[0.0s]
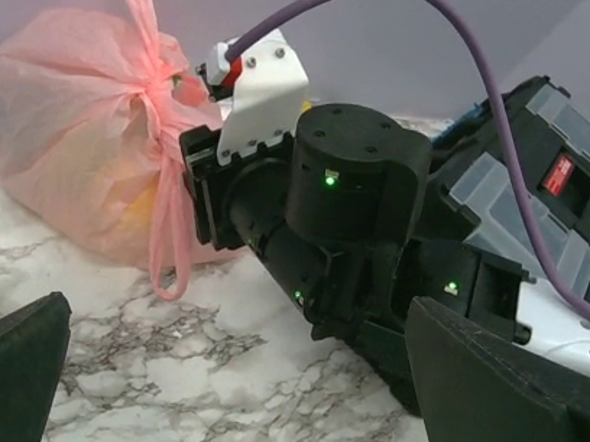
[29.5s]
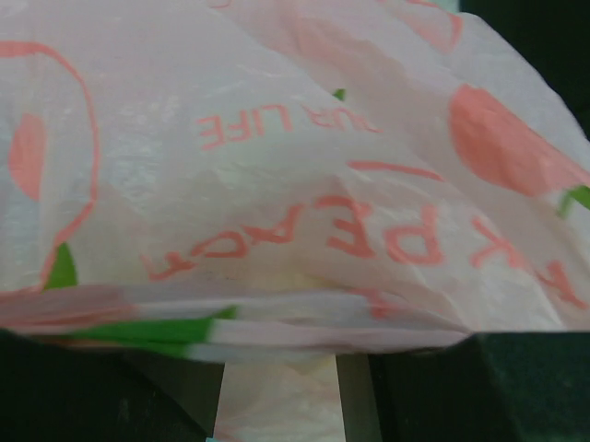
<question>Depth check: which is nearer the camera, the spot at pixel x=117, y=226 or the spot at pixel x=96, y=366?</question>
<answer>the spot at pixel x=96, y=366</answer>
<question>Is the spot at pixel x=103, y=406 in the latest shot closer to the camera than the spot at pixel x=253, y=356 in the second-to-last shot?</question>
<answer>yes</answer>
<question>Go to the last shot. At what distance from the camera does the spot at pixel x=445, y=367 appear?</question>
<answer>3.1 cm</answer>
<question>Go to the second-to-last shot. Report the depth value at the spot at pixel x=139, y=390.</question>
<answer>46.0 cm</answer>
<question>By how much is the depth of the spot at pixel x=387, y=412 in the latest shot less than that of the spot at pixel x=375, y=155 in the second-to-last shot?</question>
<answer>22.8 cm</answer>
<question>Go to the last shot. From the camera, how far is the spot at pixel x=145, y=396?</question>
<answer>5.2 cm</answer>
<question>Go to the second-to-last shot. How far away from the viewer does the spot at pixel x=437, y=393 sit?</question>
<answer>12.7 cm</answer>
